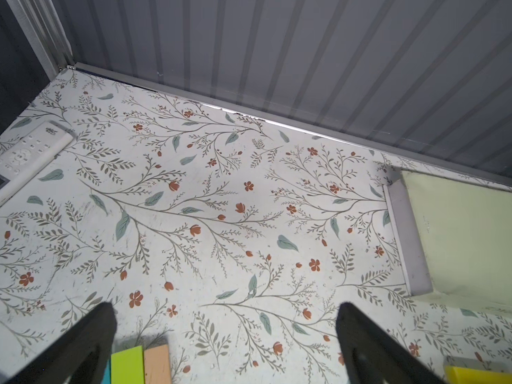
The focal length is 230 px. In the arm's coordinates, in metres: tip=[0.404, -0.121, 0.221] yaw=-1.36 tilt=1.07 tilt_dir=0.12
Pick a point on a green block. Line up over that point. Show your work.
Green block: pixel (128, 368)
Where the gripper would land: (196, 336)
Offset right in the image: about -0.066 m
Offset up in the image: about -0.026 m
Image right, in the arm's axes = (cos(yaw), sin(yaw)) = (cos(-1.36), sin(-1.36)) = (0.209, -0.978)
Image up, in the arm's axes = (-sin(yaw), cos(yaw)) = (0.978, 0.209)
Move = offset right * image right + offset up * image up = -0.066 * (0.209, -0.978) + (-0.026) * (0.978, 0.209) = (-0.039, 0.059) m
New position = tip + move = (0.404, -0.121) + (-0.039, 0.059) = (0.365, -0.062) m
Distance to move = sqrt((-0.039)^2 + 0.059^2) = 0.071 m
Lined up before the move (within 0.02 m)? 0.071 >= 0.02, so no
